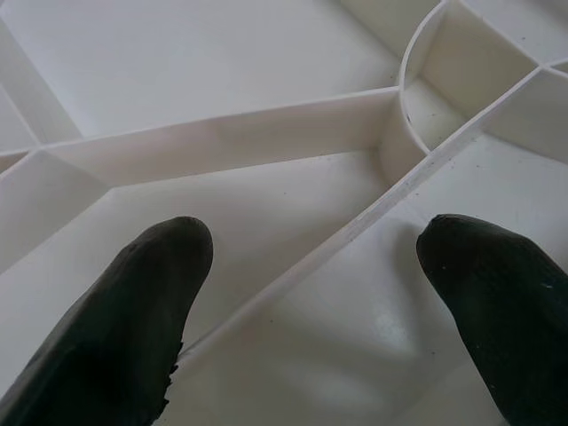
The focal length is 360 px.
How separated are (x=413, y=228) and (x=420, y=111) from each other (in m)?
0.046

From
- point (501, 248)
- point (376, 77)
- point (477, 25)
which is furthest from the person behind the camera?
point (376, 77)

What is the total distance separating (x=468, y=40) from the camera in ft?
0.356

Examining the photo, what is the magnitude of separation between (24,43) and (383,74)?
0.525ft

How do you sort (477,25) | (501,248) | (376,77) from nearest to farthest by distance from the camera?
(501,248) < (477,25) < (376,77)

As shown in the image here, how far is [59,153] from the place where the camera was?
0.354ft

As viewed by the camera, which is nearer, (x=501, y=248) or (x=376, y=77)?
(x=501, y=248)

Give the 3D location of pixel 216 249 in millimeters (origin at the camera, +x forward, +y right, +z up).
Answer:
(122, -24, -13)

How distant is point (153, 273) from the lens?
0.231 ft

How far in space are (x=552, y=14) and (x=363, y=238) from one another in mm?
113

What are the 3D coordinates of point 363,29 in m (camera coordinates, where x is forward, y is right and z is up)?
(0.146, 0.031, 0.075)

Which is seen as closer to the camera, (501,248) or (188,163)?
(501,248)

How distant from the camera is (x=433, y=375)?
101mm

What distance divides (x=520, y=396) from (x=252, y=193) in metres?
0.092

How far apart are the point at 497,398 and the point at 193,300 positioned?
0.070 meters

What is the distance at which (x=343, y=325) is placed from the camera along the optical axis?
0.107 meters

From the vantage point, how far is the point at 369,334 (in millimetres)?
105

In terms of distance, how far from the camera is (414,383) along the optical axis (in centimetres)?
10.1

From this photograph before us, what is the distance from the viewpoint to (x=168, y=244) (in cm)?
7.8

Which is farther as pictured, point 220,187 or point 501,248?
point 220,187

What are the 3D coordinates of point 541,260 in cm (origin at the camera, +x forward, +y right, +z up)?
(6.6, 4.7, -0.9)

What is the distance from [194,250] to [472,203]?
0.089 meters

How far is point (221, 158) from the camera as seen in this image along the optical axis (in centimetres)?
12.3
